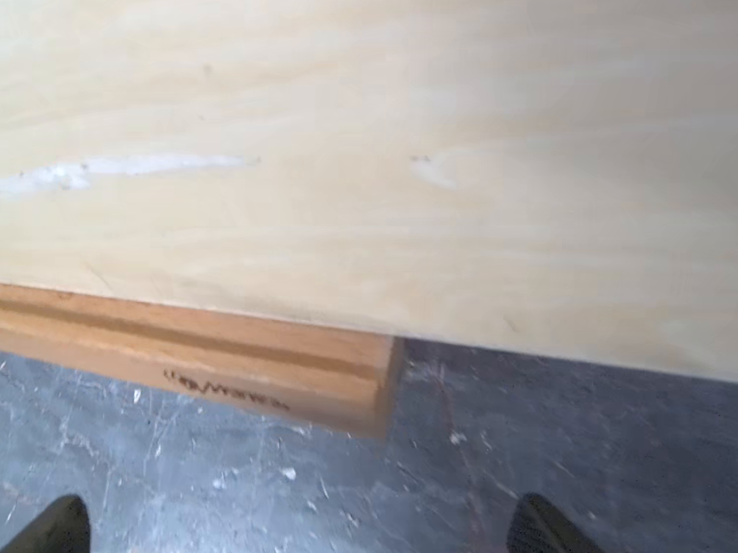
hand lateral shift for the pale plywood board @ x=587, y=93 (inches; positive means right) = 1.5
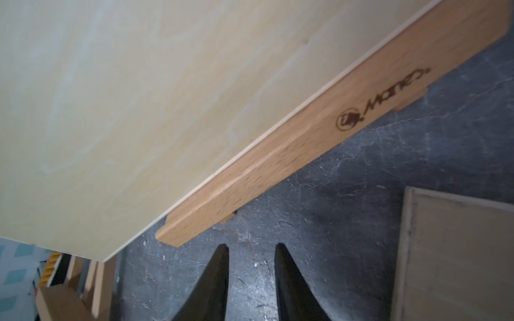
hand lateral shift for the pale plywood board @ x=143, y=91 (inches; count right as positive) = -1.9
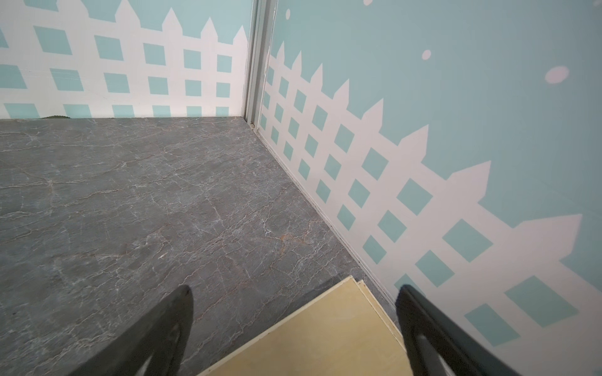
hand lateral shift for the pale plywood board @ x=335, y=337 (inches; positive means right) = 1.4
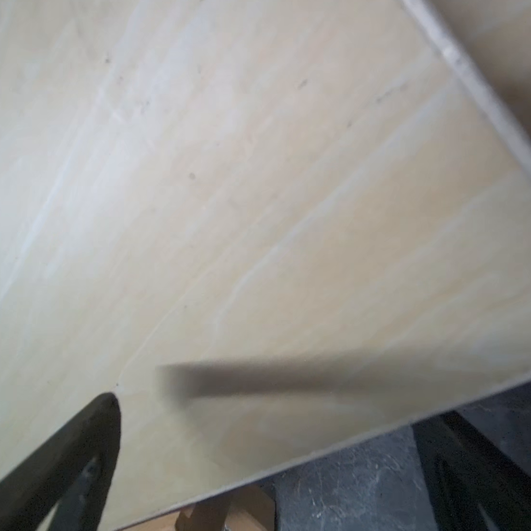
hand lateral shift for the pale plywood board @ x=148, y=162 (inches; use signs: + is right) = -1.3
